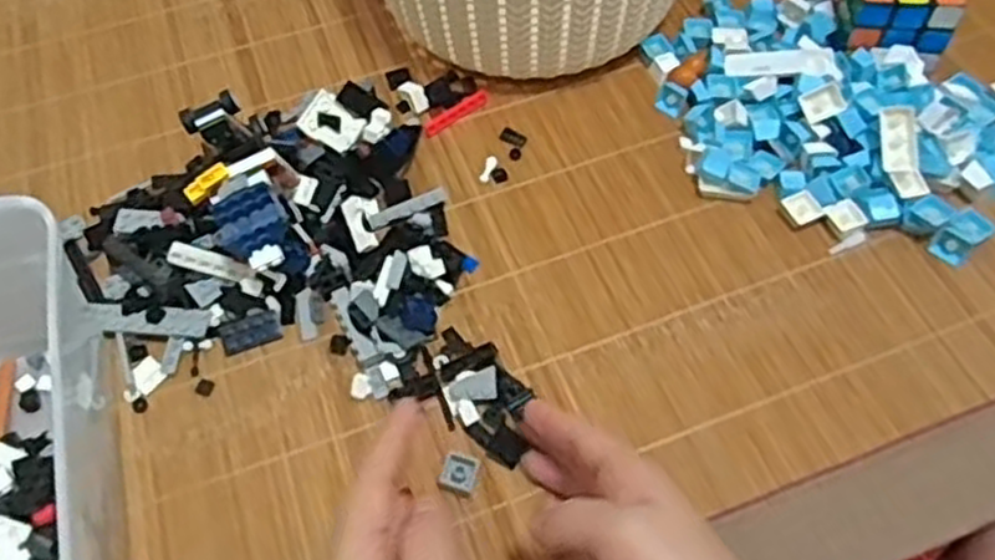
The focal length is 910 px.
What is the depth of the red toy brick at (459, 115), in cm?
57.9
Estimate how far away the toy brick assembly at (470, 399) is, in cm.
46.7
